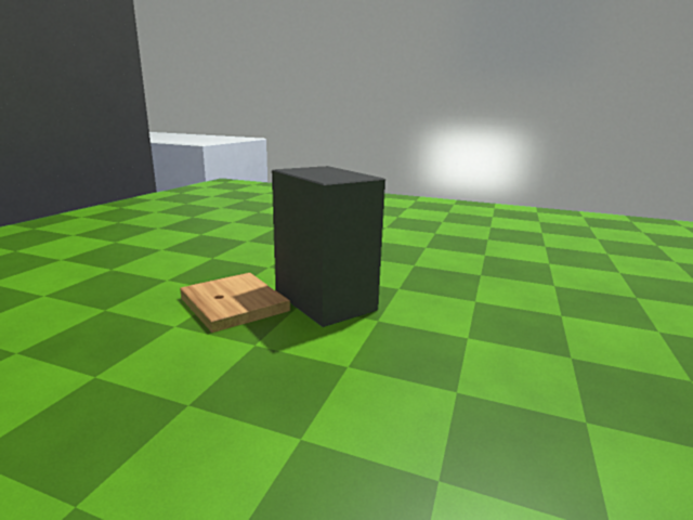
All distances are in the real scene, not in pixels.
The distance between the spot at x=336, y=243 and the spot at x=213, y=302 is 93 millimeters.
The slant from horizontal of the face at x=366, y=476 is 0 degrees.
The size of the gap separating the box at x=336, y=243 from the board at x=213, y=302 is 5 millimeters.
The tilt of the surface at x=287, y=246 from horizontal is 90 degrees.
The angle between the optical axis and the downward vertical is 70 degrees.
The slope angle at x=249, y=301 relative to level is 0 degrees.
